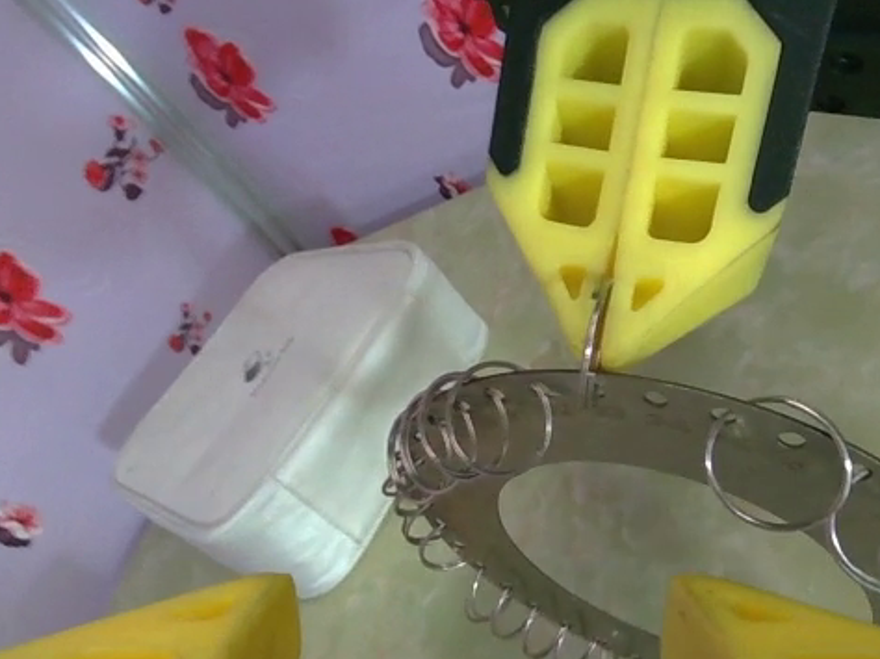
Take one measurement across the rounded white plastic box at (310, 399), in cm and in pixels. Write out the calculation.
Real size ≈ 25.0 cm
Edge pixels: (208, 552), (413, 245)
Size in pixels = √((413 - 208)² + (552 - 245)²) = 369 px
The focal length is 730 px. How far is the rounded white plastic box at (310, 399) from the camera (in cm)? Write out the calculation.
Distance = focal length × real size / size in pixels = 730 × 25.0 / 369 = 49.5 cm
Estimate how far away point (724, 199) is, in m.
0.118
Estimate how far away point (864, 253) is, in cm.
41.8
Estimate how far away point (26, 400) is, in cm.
64.9
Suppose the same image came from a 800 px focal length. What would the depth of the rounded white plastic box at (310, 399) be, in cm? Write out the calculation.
Distance = focal length × real size / size in pixels = 800 × 25.0 / 369 = 54.2 cm
